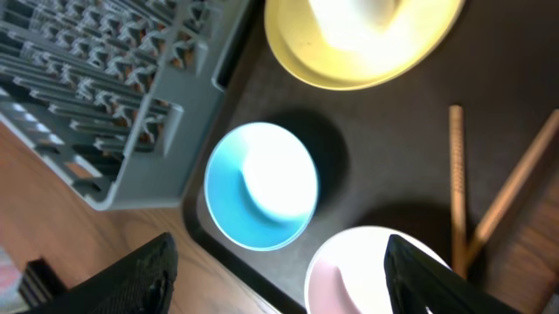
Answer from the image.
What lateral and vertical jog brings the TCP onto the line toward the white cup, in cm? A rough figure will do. 7 cm to the right and 8 cm up, roughly.
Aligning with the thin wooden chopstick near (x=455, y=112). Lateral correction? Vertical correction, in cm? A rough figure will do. Go 15 cm to the right and 1 cm up.
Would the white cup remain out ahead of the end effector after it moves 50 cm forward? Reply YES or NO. NO
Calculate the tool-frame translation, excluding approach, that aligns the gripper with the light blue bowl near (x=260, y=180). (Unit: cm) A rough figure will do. The sideways and vertical offset from the gripper's axis to the light blue bowl near (x=260, y=180) is 2 cm to the left and 8 cm down.
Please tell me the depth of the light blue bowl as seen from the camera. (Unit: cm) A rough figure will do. 31 cm, roughly.
